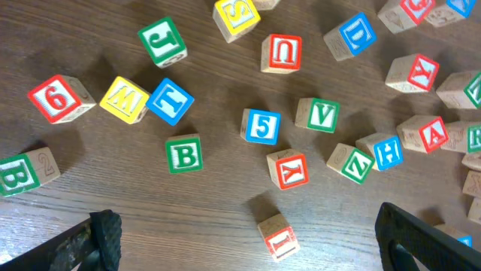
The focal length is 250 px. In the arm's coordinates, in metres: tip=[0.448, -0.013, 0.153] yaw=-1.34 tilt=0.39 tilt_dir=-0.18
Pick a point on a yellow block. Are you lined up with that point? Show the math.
Yellow block: at (125, 97)
Going straight down, the gripper lands at: (214, 152)
Gap right in the picture ≈ -0.077 m
Gap up in the picture ≈ 0.054 m
Picture right, in the arm's axes = (cos(yaw), sin(yaw)) = (cos(-1.34), sin(-1.34)) = (0.229, -0.973)
Picture up, in the arm's axes = (-sin(yaw), cos(yaw)) = (0.973, 0.229)
Move = gap right × picture right + gap up × picture up = -0.077 × (0.229, -0.973) + 0.054 × (0.973, 0.229) = (0.035, 0.087) m
New position = tip + move = (0.448, -0.013) + (0.035, 0.087) = (0.483, 0.074) m
Length of the move = √(0.035² + 0.087²) = 0.094 m
Lined up (within 0.02 m)? 0.094 ≥ 0.02, so no
